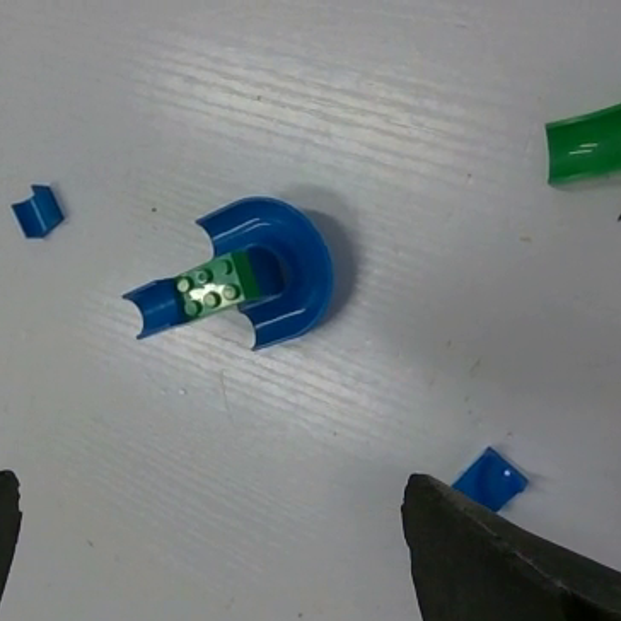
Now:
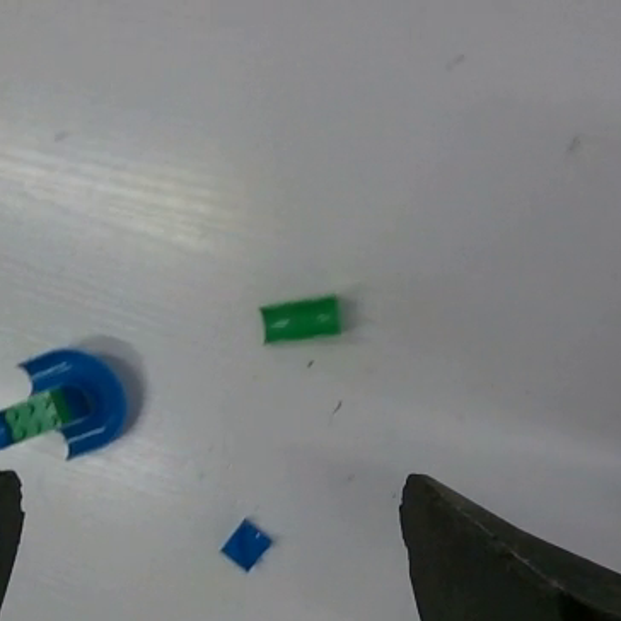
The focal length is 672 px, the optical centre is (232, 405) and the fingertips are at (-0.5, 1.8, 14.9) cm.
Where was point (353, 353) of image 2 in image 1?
out of view
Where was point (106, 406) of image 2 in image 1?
[307, 281]
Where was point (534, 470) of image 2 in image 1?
out of view
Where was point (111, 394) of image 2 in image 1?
[314, 264]
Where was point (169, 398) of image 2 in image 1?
[396, 269]
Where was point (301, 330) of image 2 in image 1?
[615, 155]
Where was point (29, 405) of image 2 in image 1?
[207, 271]
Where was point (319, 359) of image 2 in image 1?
out of view
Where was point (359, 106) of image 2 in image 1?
out of view
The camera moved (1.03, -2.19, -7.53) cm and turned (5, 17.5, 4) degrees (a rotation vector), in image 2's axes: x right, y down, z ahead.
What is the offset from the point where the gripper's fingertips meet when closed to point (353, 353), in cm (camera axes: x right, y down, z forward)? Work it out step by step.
Match in image 1: out of view, so can't triangulate
Depth ≈ 27.5 cm
Right of the camera = (x - centre x) × depth / focal length = (353 - 232) × 27.5 / 672 = 5.0 cm
Down from the camera = (y - centre y) × depth / focal length = (353 - 405) × 27.5 / 672 = -2.1 cm
From the fingertips = (right, down, depth) - fingertips = (5.0, -2.1, 27.5) - (-0.5, 1.8, 14.9) = (5.5, -3.9, 12.6) cm
Would closing now pinch that exact spot? no
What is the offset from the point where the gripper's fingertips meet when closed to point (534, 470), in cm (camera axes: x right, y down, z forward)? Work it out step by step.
Match in image 1: out of view, so can't triangulate
Depth ≈ 26.7 cm
Right of the camera = (x - centre x) × depth / focal length = (534 - 232) × 26.7 / 672 = 12.0 cm
Down from the camera = (y - centre y) × depth / focal length = (470 - 405) × 26.7 / 672 = 2.6 cm
From the fingertips = (right, down, depth) - fingertips = (12.0, 2.6, 26.7) - (-0.5, 1.8, 14.9) = (12.5, 0.8, 11.8) cm
Would closing now pinch that exact spot? no
